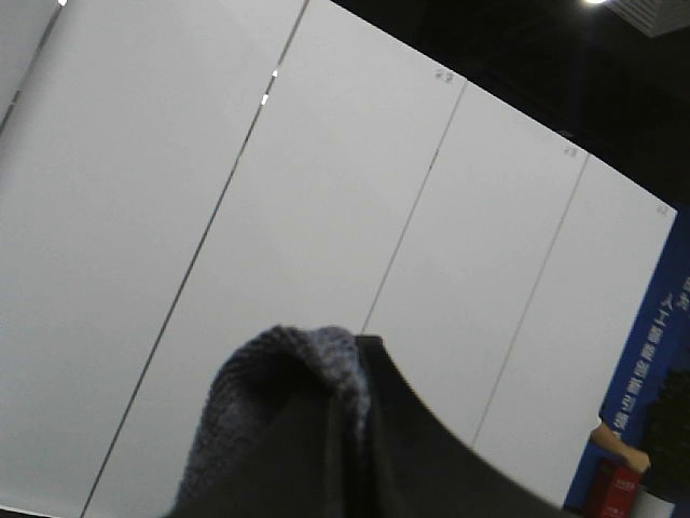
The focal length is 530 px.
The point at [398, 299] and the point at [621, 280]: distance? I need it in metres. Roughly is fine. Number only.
0.6
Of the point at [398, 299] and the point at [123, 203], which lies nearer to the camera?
point at [123, 203]
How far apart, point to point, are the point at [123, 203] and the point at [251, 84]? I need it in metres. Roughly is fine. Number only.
0.3
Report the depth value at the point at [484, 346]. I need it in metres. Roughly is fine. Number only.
1.3
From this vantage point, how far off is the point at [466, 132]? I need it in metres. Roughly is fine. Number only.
1.2
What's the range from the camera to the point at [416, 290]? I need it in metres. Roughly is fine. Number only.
1.2
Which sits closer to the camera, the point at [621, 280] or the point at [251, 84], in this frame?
point at [251, 84]
